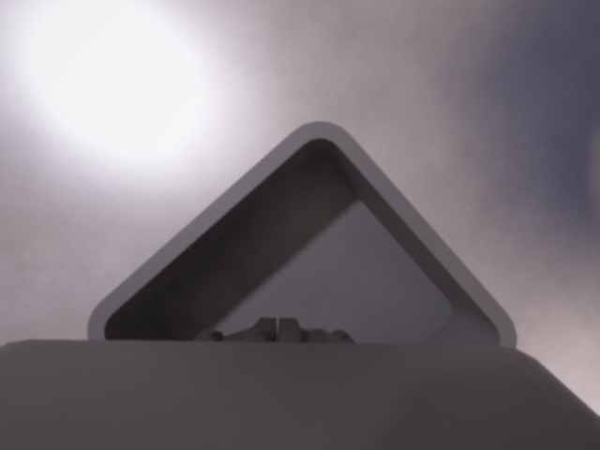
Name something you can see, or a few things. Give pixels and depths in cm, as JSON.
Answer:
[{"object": "tray", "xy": [307, 260], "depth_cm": 17.0}]

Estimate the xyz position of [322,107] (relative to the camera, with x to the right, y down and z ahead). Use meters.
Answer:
(0.010, -0.051, 0.172)

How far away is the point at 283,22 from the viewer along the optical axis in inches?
6.74

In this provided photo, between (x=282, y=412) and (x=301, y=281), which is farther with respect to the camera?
(x=301, y=281)

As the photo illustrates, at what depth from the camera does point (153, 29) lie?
0.562 feet

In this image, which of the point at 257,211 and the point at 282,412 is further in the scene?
the point at 257,211

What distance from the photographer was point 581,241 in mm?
173

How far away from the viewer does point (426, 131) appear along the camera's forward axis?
0.172m

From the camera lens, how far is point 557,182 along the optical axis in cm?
17.2

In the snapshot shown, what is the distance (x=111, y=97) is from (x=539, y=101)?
0.186m

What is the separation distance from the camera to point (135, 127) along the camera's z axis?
172 millimetres

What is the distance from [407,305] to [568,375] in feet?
0.257

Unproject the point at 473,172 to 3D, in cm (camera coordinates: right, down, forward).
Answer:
(7.6, -2.3, 17.2)

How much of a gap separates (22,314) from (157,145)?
0.095 m

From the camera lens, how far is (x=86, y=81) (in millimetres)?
172

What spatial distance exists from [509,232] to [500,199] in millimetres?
15

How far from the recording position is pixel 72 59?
0.171 m
